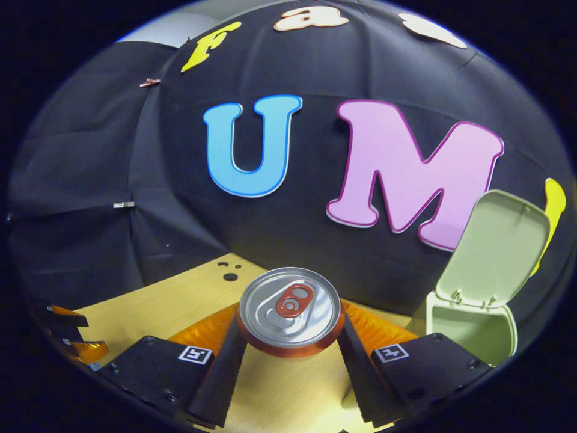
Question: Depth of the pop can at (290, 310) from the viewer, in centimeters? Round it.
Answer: 9cm from the camera.

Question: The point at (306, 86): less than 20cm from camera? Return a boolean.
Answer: False

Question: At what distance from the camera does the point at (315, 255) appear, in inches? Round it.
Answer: It's roughly 20in from the lens.

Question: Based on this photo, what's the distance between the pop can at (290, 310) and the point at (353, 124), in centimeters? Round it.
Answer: That's roughly 37cm.

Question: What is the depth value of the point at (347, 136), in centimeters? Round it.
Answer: 34cm.

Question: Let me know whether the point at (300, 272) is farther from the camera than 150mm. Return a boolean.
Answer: False

